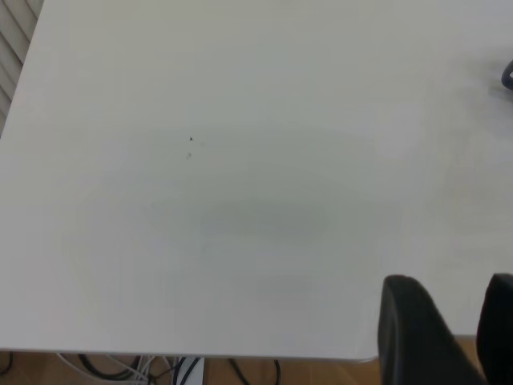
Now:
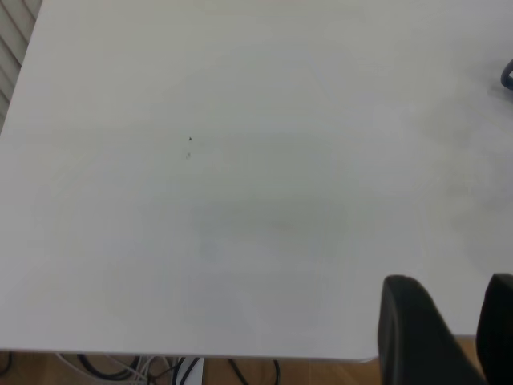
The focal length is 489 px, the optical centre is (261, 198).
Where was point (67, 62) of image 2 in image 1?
[68, 61]
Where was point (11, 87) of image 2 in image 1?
[13, 85]
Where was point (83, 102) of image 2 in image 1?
[84, 101]
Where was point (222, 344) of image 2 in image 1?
[221, 343]
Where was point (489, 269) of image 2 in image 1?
[489, 271]
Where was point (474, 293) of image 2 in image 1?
[474, 294]
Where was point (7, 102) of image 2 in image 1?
[9, 100]
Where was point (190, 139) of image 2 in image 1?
[191, 139]
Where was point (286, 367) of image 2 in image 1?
[287, 368]
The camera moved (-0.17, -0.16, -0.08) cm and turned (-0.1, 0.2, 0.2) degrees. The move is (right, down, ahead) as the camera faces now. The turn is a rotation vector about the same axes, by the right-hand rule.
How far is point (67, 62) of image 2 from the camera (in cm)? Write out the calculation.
Match in image 1: (68, 61)
Lens distortion: small
Corrected for the turn = (68, 61) rotated by (0.1, -0.2, -0.2) degrees = (65, 61)
Disparity in x = 65 - 67 = -2 px, too small to triangulate
Depth by eye ≈ 60.5 cm
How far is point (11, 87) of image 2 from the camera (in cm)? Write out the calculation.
Match in image 1: (13, 85)
Lens distortion: small
Corrected for the turn = (13, 85) rotated by (0.1, -0.2, -0.2) degrees = (10, 85)
Disparity in y = 85 - 87 = -2 px, too small to triangulate
Depth by eye ≈ 67.0 cm
